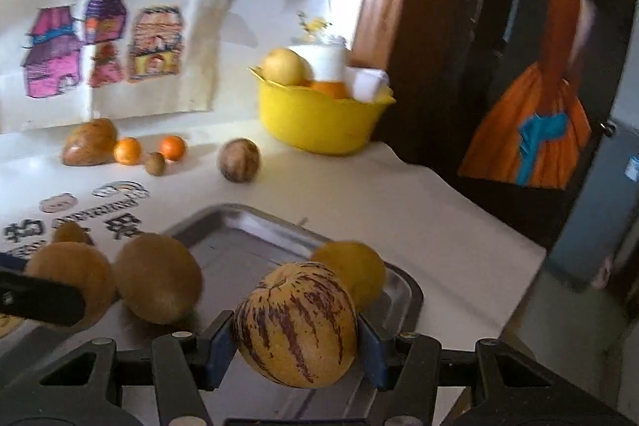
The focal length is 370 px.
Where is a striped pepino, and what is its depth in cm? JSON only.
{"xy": [296, 323], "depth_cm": 11.9}
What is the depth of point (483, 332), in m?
0.25
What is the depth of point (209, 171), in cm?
41.1
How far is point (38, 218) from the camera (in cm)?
27.8
